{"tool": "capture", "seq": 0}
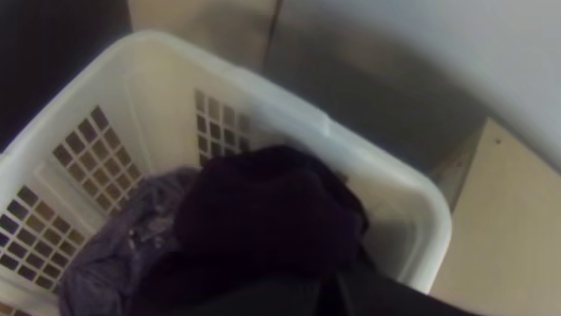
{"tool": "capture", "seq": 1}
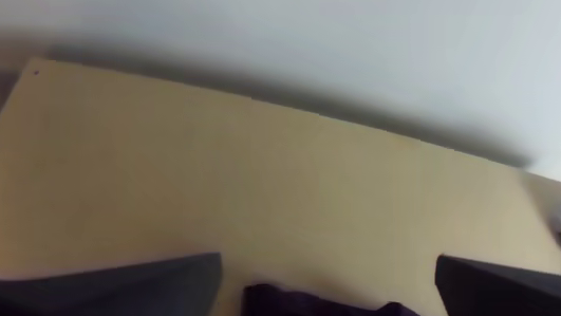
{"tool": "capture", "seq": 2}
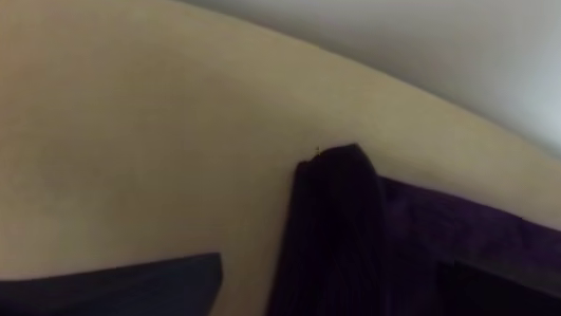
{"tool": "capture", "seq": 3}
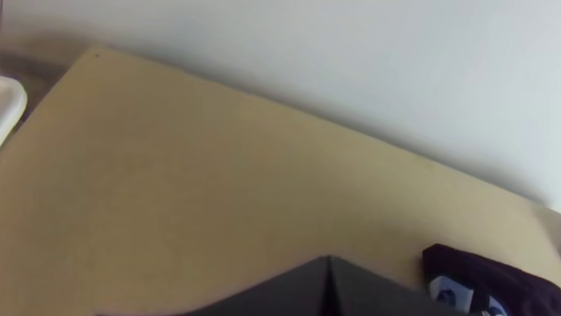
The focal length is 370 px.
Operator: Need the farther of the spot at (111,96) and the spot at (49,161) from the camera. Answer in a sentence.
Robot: Between the spot at (49,161) and the spot at (111,96), the one that lies farther from the camera is the spot at (111,96).
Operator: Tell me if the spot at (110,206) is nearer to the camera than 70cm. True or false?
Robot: true
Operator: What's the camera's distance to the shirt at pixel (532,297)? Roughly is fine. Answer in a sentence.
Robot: The camera sees the shirt at pixel (532,297) at a depth of 34cm.
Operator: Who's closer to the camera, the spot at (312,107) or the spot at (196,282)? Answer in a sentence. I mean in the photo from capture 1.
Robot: When the spot at (312,107) and the spot at (196,282) are compared by distance to the camera, the closer is the spot at (196,282).
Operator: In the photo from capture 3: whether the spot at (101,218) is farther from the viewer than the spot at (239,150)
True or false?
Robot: false
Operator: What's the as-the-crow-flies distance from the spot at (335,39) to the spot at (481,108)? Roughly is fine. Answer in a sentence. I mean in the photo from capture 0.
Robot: The Euclidean distance from the spot at (335,39) to the spot at (481,108) measures 28cm.
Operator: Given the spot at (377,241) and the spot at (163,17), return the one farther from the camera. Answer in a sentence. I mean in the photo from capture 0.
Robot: Between the spot at (377,241) and the spot at (163,17), the greater distance from the camera belongs to the spot at (163,17).
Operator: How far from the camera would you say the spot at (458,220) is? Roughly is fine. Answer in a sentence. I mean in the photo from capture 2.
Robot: The range from the camera to the spot at (458,220) is 17cm.
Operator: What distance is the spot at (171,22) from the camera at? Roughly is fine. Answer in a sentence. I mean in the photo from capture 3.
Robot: The spot at (171,22) appears at a camera distance of 61cm.
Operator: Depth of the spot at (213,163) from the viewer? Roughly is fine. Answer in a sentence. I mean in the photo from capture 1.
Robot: The photo places the spot at (213,163) at a depth of 43cm.
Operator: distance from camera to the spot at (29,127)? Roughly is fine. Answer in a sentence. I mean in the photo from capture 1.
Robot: Measured from the camera, the spot at (29,127) is 38cm away.
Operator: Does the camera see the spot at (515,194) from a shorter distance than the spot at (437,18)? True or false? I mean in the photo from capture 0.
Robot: true
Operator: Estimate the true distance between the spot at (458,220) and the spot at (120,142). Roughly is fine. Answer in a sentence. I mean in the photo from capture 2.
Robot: The real-world distance between the spot at (458,220) and the spot at (120,142) is approximately 17cm.
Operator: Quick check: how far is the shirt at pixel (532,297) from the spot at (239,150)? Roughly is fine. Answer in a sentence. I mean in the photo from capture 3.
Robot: The estimated distance from the spot at (239,150) to the shirt at pixel (532,297) is 42cm.
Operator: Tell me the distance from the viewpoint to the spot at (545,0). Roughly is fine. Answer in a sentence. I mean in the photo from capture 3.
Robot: The camera's distance to the spot at (545,0) comes out to 47cm.
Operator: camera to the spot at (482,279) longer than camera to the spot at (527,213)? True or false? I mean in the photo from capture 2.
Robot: false
